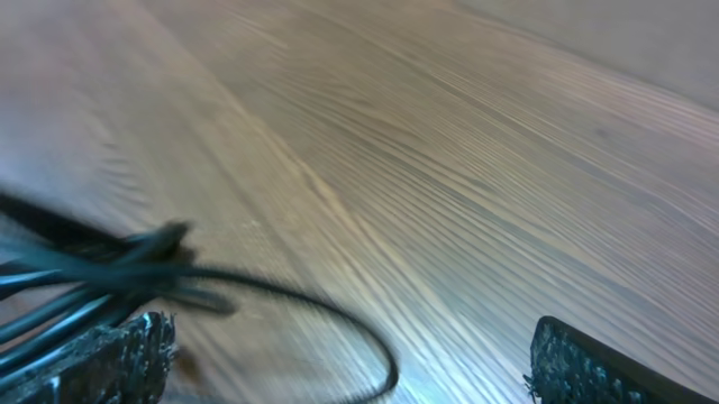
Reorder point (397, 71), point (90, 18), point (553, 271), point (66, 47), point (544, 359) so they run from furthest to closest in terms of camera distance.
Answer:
point (90, 18) > point (66, 47) > point (397, 71) > point (553, 271) > point (544, 359)

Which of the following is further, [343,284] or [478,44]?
[478,44]

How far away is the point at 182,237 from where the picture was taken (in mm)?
381

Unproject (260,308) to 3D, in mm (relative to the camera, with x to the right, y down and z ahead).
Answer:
(-87, 97, 327)

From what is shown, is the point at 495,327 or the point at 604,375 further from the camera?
the point at 495,327

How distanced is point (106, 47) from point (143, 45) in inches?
2.88

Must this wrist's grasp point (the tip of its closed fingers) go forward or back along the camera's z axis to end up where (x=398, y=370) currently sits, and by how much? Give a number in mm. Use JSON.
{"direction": "forward", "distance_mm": 190}

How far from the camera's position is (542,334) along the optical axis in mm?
91

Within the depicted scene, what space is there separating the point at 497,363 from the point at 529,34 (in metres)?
0.448

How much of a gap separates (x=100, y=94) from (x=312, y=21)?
13.62 inches

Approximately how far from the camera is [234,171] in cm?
42.6

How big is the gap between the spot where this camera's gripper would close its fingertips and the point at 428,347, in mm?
222

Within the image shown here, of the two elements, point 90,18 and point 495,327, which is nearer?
point 495,327

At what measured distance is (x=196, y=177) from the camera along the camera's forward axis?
42.7cm

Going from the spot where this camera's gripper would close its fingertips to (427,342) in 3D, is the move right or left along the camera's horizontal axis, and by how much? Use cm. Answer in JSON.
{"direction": "right", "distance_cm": 5.8}

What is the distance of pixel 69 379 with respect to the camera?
6.3cm

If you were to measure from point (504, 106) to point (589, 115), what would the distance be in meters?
0.092

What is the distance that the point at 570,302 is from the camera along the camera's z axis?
0.299 metres

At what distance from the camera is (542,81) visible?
0.452 m

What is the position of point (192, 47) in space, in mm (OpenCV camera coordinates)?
(-267, -249, 592)

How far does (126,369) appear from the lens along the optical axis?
0.075 metres

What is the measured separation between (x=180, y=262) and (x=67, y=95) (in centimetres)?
39.7

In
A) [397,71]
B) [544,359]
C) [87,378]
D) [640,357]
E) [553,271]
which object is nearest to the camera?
[87,378]

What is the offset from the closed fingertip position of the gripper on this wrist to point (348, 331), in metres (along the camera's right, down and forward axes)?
(-0.006, 0.076, 0.212)

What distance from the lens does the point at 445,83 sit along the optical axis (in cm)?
47.0

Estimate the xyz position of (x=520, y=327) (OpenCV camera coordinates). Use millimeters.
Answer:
(132, 103, 293)

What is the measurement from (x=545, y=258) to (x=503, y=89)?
0.231m
